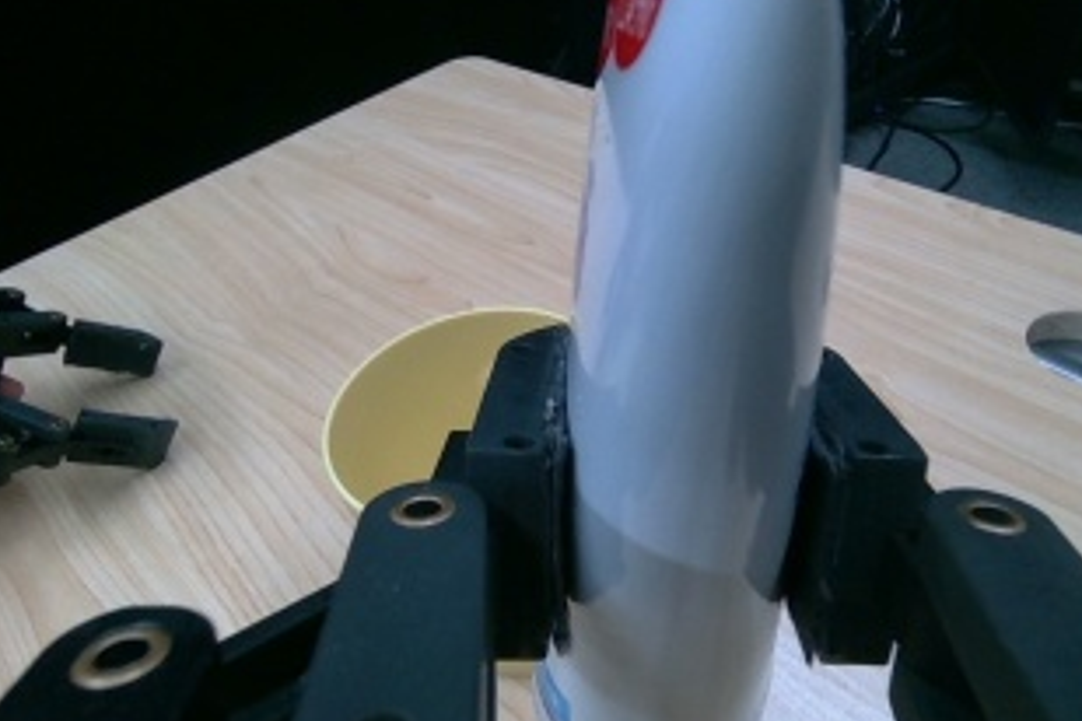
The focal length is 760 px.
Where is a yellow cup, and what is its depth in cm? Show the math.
Position in the image: (407, 397)
Edges: (341, 484), (488, 310)
Apparent span = √((488 - 341)² + (484 - 310)²) = 228 px
Actual span ≈ 7.0 cm
Depth = focal length · actual span / apparent span = 760 · 7.0 / 228 = 23.3 cm
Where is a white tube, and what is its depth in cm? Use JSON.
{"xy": [709, 218], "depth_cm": 6.2}
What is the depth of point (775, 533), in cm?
7.8
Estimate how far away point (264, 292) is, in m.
0.441
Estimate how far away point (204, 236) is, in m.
0.495
